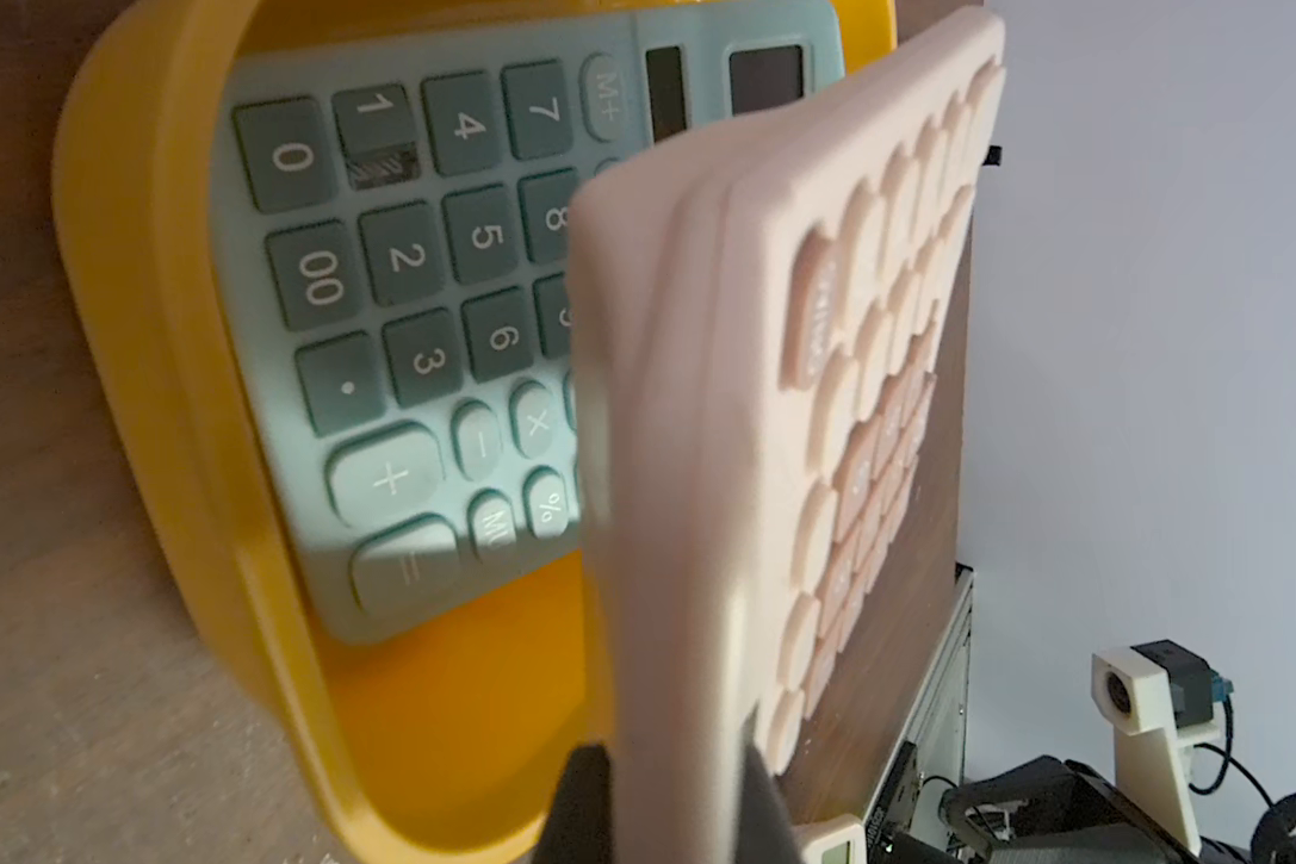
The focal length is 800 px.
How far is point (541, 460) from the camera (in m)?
0.19
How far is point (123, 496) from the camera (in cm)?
14.8
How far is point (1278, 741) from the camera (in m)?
0.71
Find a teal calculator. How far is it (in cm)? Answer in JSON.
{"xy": [408, 242], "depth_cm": 15.7}
